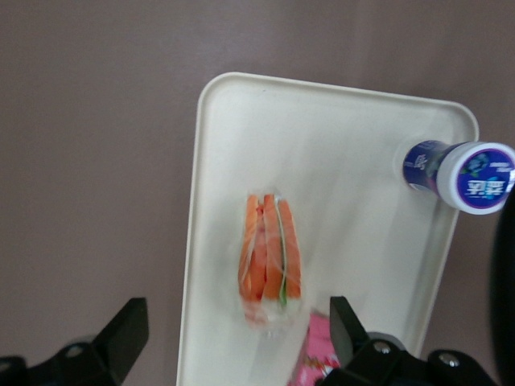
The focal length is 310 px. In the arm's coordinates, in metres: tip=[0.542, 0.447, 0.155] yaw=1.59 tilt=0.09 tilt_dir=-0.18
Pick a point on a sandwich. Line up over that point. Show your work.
Sandwich: at (269, 261)
Spot straight below the gripper: (252, 225)
Gap right in the picture ~ 0.015 m
Gap up in the picture ~ -0.012 m
Picture right, in the arm's axes = (cos(yaw), sin(yaw)) = (cos(1.59), sin(1.59)) = (-0.019, 1.000)
Picture up, in the arm's axes = (-sin(yaw), cos(yaw)) = (-1.000, -0.019)
Move = gap right * picture right + gap up * picture up = 0.015 * (-0.019, 1.000) + (-0.012) * (-1.000, -0.019) = (0.012, 0.015) m
New position = tip + move = (0.542, 0.447) + (0.012, 0.015) = (0.554, 0.462) m
Length of the move = sqrt(0.012**2 + 0.015**2) = 0.019 m
Lined up before moving (within 0.02 m)? 0.019 < 0.02, so yes
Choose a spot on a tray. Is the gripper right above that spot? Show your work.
Tray: at (337, 145)
Spot straight below the gripper: (252, 225)
Gap right in the picture ~ 0.081 m
Gap up in the picture ~ 0.064 m
Picture right, in the arm's axes = (cos(yaw), sin(yaw)) = (cos(1.59), sin(1.59)) = (-0.019, 1.000)
Picture up, in the arm's axes = (-sin(yaw), cos(yaw)) = (-1.000, -0.019)
Move = gap right * picture right + gap up * picture up = 0.081 * (-0.019, 1.000) + 0.064 * (-1.000, -0.019) = (-0.066, 0.080) m
New position = tip + move = (0.542, 0.447) + (-0.066, 0.080) = (0.476, 0.527) m
Length of the move = sqrt((-0.066)**2 + 0.080**2) = 0.104 m
Lined up (within 0.02 m)? 0.104 >= 0.02, so no
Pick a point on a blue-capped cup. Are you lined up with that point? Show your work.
Blue-capped cup: at (467, 176)
Spot straight below the gripper: (252, 225)
Gap right in the picture ~ 0.159 m
Gap up in the picture ~ 0.047 m
Picture right, in the arm's axes = (cos(yaw), sin(yaw)) = (cos(1.59), sin(1.59)) = (-0.019, 1.000)
Picture up, in the arm's axes = (-sin(yaw), cos(yaw)) = (-1.000, -0.019)
Move = gap right * picture right + gap up * picture up = 0.159 * (-0.019, 1.000) + 0.047 * (-1.000, -0.019) = (-0.050, 0.158) m
New position = tip + move = (0.542, 0.447) + (-0.050, 0.158) = (0.492, 0.605) m
Length of the move = sqrt((-0.050)**2 + 0.158**2) = 0.166 m
Lined up (within 0.02 m)? 0.166 >= 0.02, so no
